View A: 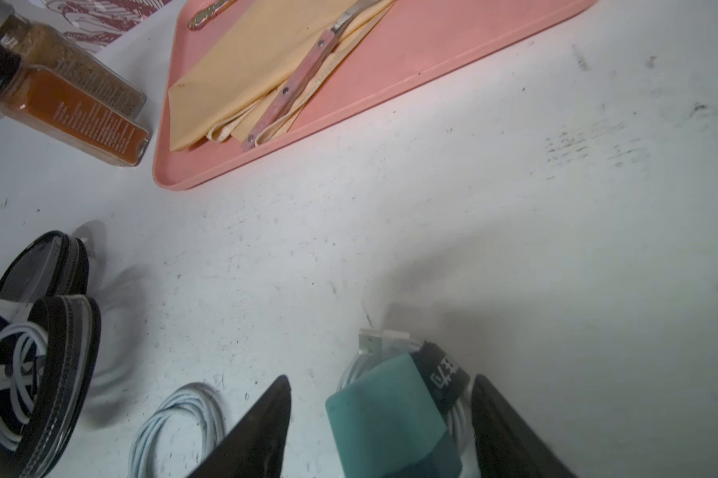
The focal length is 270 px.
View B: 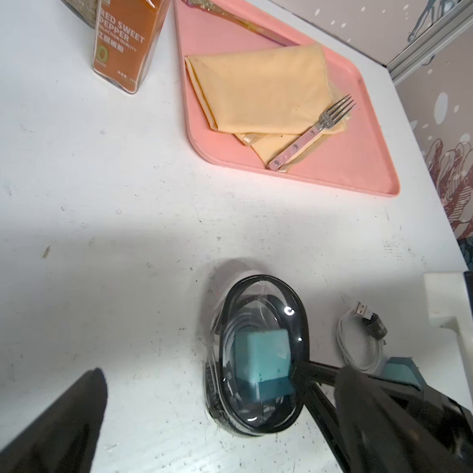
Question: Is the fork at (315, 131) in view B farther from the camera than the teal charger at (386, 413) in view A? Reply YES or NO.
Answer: YES

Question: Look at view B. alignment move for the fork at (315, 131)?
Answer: 13.0 centimetres to the right, 3.8 centimetres up

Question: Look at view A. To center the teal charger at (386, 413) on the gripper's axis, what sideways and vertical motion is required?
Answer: 0.2 centimetres to the right, 1.5 centimetres down

